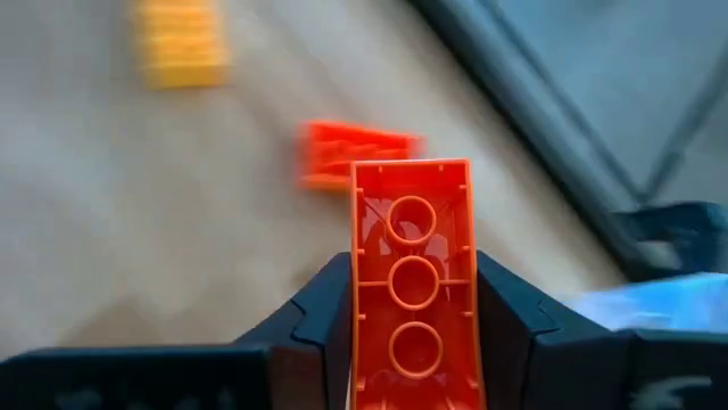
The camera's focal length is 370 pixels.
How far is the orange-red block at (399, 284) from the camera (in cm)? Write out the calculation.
Real size ~ 2.9 cm
Opposite edges: (352, 284), (476, 284)
Size in pixels = 476 - 352 = 124 px
Depth = focal length * real size / size in pixels = 370 * 2.9 / 124 = 8.7 cm
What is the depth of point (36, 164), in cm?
15.7
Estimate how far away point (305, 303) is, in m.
0.07
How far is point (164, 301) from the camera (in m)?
0.16
